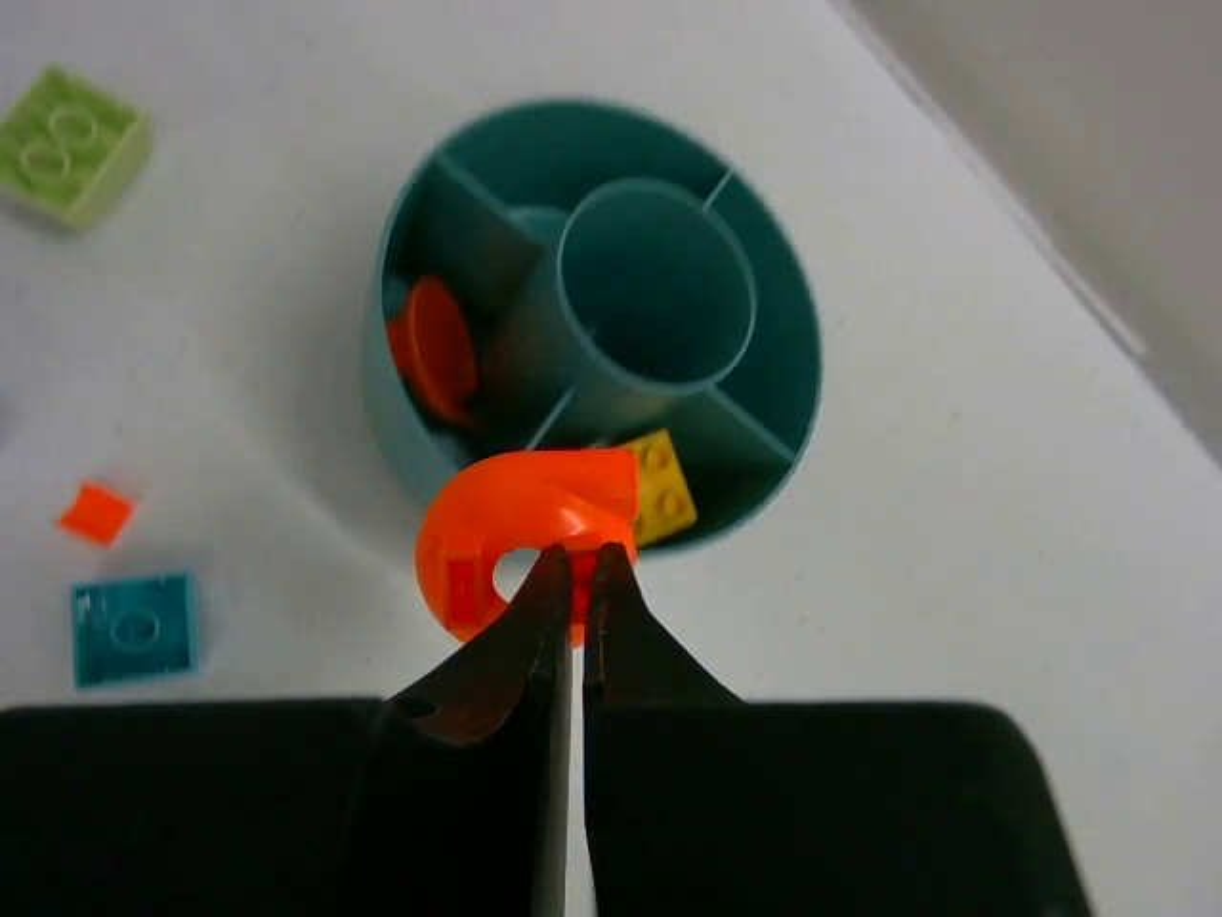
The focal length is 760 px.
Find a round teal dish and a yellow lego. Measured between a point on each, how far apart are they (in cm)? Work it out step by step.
Round teal dish: at (625, 281), depth ≈ 25.9 cm
Yellow lego: at (669, 511), depth ≈ 24.0 cm
Gap across the image ≈ 7.9 cm
Depth gap = 25.9 − 24.0 = 1.9 cm
Distance = √(gap across the image² + depth gap²) = √(7.9² + 1.9²) = 8.1 cm
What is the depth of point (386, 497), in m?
0.287
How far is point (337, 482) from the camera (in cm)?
28.1
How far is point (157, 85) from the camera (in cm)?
28.3
